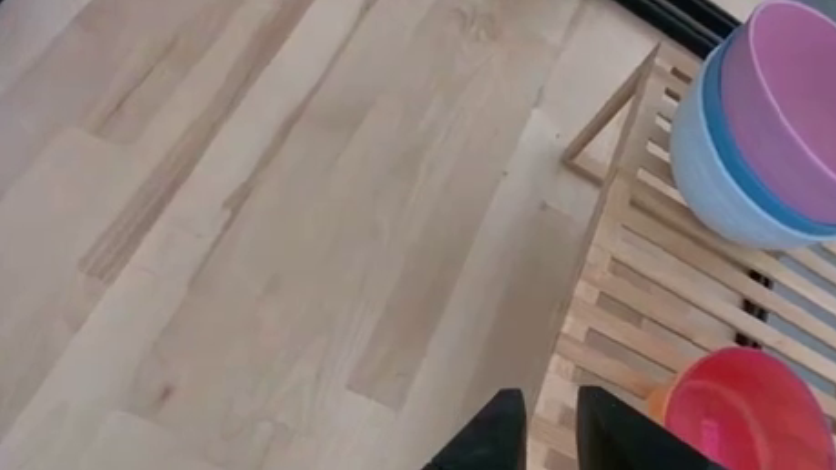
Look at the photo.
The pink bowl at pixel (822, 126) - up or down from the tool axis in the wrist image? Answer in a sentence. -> Go up.
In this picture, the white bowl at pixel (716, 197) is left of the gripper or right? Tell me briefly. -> Right.
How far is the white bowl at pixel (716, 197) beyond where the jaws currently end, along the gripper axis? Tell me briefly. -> 270 mm.
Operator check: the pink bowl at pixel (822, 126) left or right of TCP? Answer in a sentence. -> The answer is right.
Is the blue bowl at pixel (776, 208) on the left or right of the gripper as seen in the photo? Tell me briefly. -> From what I can see, right.
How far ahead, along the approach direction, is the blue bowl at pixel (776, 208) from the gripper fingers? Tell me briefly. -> 246 mm.
